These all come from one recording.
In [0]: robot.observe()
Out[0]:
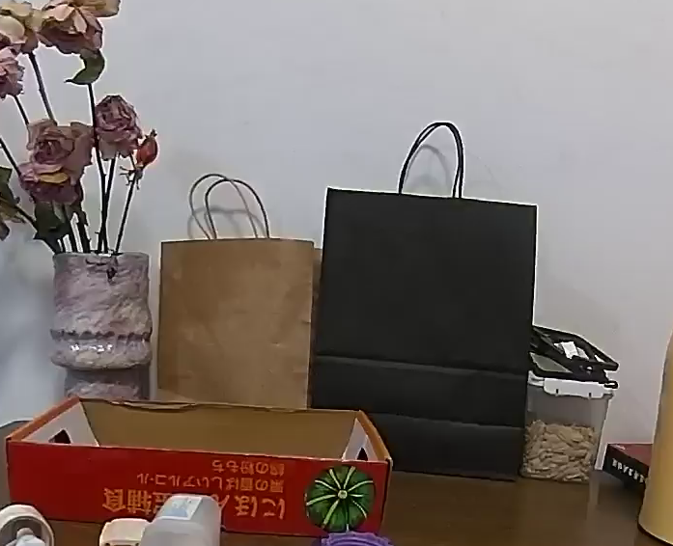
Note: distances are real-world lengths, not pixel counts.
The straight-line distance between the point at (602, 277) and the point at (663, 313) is 10.3 cm.
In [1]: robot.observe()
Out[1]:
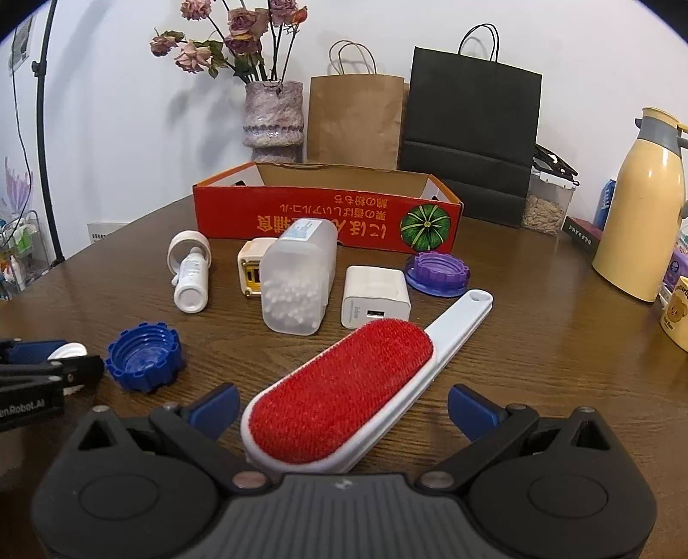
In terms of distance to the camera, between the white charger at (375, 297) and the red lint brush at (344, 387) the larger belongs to the white charger.
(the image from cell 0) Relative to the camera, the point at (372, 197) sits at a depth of 85.4 cm.
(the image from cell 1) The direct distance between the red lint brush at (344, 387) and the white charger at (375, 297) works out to 9.3 cm.
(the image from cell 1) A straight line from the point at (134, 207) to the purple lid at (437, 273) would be 105.2 cm long.
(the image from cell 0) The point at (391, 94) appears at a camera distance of 95.5 cm.
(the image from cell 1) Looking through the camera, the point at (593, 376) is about 20.7 cm away.
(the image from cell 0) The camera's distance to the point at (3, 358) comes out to 98.6 cm.
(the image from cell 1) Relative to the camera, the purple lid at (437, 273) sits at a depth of 28.6 cm.
